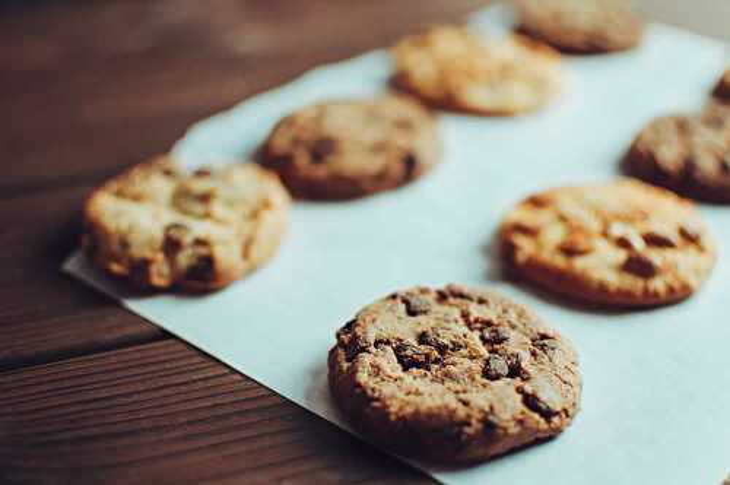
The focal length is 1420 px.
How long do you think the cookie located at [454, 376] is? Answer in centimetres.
roughly 6.9 centimetres
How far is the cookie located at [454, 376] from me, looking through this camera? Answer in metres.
roughly 0.386 metres
